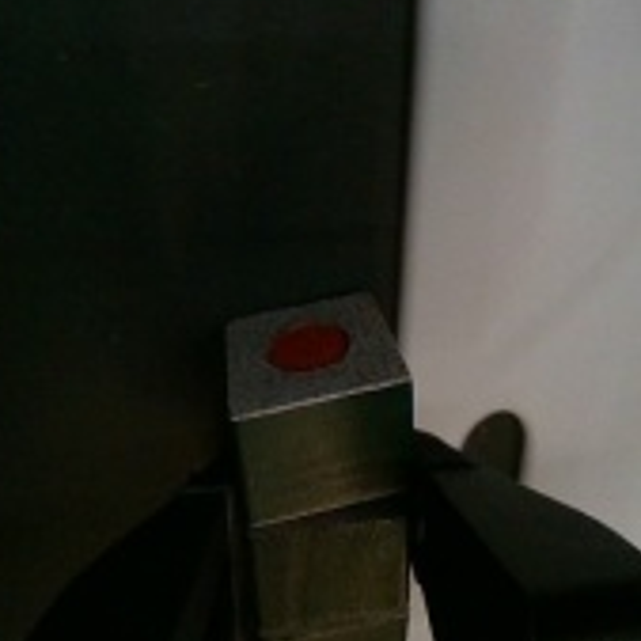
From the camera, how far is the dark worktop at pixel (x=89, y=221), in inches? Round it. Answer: 5 in
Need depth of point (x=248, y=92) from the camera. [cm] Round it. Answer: 11 cm
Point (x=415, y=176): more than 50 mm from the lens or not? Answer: Yes
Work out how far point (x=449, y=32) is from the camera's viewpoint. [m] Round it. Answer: 0.12 m
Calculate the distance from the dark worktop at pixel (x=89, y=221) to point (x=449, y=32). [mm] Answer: 75 mm
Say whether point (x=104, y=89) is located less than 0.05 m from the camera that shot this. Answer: No
